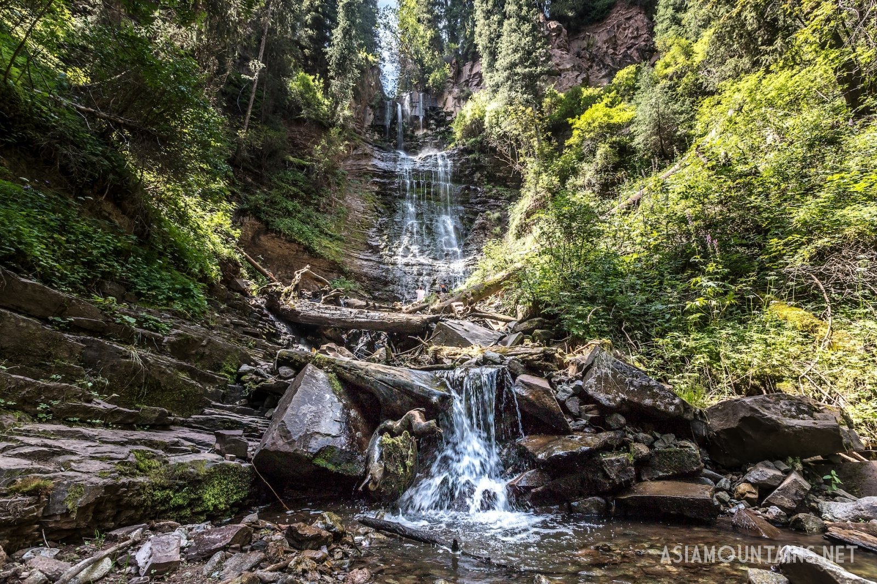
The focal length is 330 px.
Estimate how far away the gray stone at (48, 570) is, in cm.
194.0
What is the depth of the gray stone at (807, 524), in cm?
331.2
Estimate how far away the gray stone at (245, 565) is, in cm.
231.2
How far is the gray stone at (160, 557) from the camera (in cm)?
222.9
